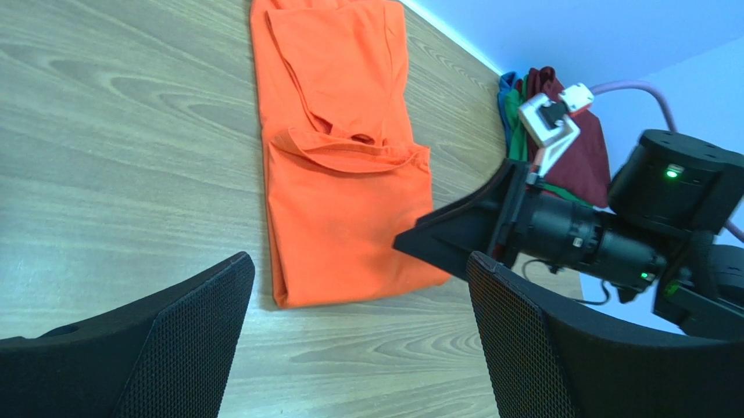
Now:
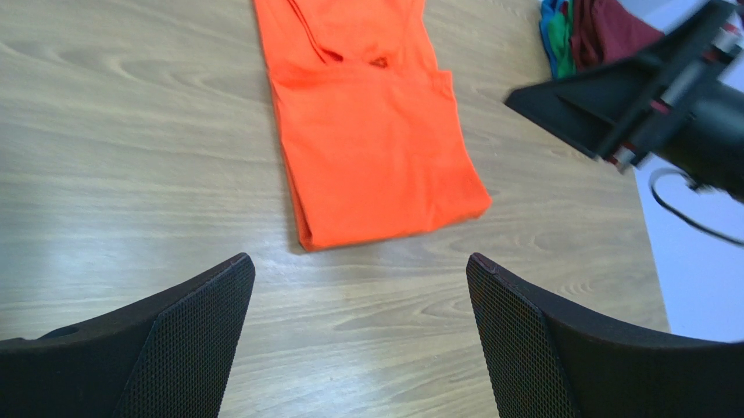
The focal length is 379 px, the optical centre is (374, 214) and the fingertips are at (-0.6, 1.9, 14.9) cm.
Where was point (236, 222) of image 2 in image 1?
[205, 245]
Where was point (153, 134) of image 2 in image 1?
[133, 150]
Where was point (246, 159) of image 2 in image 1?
[222, 185]
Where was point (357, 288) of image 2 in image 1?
[316, 322]
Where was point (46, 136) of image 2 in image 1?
[23, 139]
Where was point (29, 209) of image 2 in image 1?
out of view
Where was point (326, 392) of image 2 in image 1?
out of view
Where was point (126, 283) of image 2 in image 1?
[82, 295]
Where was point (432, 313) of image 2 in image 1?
[385, 352]
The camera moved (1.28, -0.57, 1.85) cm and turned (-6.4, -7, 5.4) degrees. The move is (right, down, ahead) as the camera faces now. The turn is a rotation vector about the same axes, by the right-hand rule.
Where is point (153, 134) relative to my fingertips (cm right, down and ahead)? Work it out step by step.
Same point in image 1: (133, 150)
Lens distortion: small
With the camera's turn undone = (133, 150) rotated by (6.4, 7, -5.4) degrees = (183, 131)
Shift in x = 183 - 153 = 30 px
Pixels from centre = 183 - 374 = -191 px
Depth = (focal length * move right - pixels from centre * move ahead) / shift = (379 * 1.28 - (-191) * 1.85) / 30 = (485.12 - (-353.35)) / 30 = 838.47 / 30 = 27.9 cm
Right of the camera ≈ -16.4 cm
Down from the camera ≈ -6.0 cm
Offset = (right, down, depth) - fingertips = (-16.4, -6.0, 27.9) - (-0.6, 1.9, 14.9) = (-15.8, -7.9, 13.0) cm
If I closed now, would that point be between the fingertips? no
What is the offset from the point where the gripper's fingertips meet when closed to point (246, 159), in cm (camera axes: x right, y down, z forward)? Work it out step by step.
Same point in image 1: (222, 185)
Lens distortion: small
With the camera's turn undone = (222, 185) rotated by (6.4, 7, -5.4) degrees = (268, 156)
Shift in x = 268 - 246 = 22 px
Pixels from centre = 268 - 374 = -106 px
Depth = (focal length * move right - pixels from centre * move ahead) / shift = (379 * 1.28 - (-106) * 1.85) / 22 = (485.12 - (-196.1)) / 22 = 681.22 / 22 = 31.0 cm
Right of the camera = (x - centre x) * depth / focal length = (246 - 374) * 31.0 / 379 = -10.5 cm
Down from the camera = (y - centre y) * depth / focal length = (159 - 214) * 31.0 / 379 = -4.5 cm
Offset = (right, down, depth) - fingertips = (-10.5, -4.5, 31.0) - (-0.6, 1.9, 14.9) = (-9.9, -6.4, 16.1) cm
If I closed now, would that point be between the fingertips? no
